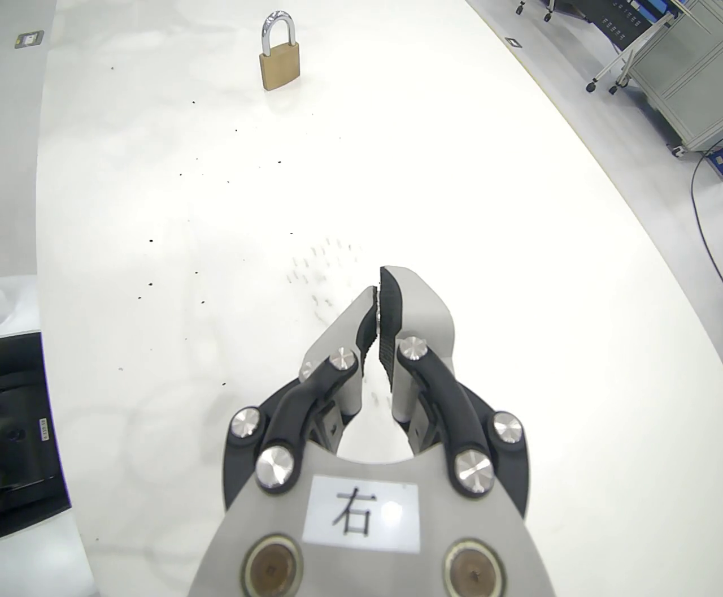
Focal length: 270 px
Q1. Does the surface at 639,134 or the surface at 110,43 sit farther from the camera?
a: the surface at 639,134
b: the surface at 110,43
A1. a

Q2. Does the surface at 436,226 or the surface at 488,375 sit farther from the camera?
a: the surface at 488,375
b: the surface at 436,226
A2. b

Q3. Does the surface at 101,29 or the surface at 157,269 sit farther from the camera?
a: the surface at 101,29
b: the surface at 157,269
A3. a

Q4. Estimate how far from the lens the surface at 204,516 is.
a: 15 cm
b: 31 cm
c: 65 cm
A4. a

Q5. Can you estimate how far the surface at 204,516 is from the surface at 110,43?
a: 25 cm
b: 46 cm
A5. b

